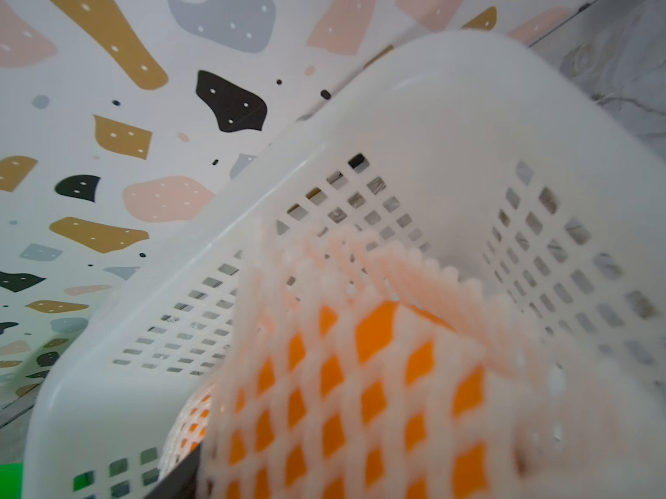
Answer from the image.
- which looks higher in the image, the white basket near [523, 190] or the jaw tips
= the white basket near [523, 190]
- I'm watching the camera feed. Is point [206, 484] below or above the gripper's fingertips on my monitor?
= below
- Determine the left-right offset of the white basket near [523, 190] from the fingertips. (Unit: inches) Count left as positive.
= -1.9
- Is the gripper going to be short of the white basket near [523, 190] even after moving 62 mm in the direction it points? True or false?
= false
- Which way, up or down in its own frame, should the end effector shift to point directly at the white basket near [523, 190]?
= up
